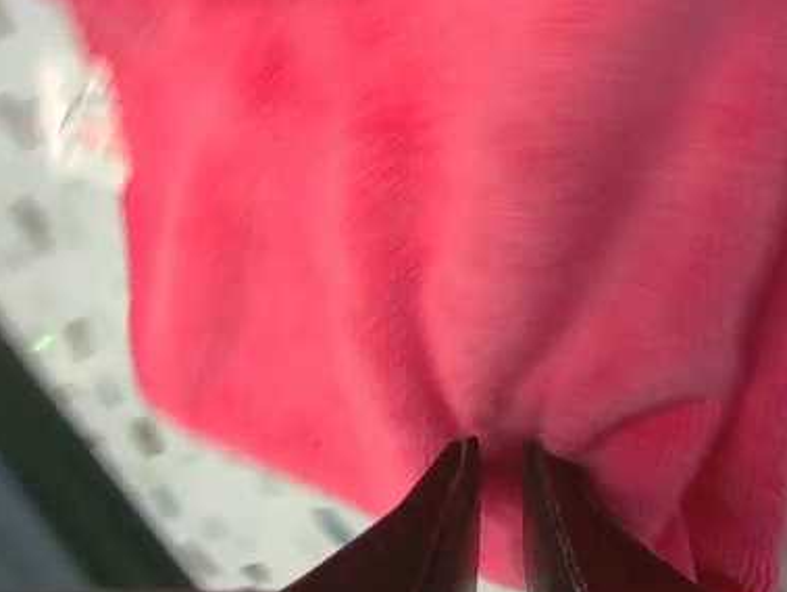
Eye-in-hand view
depth of the sharply focused pink-red towel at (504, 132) - 12.3cm.
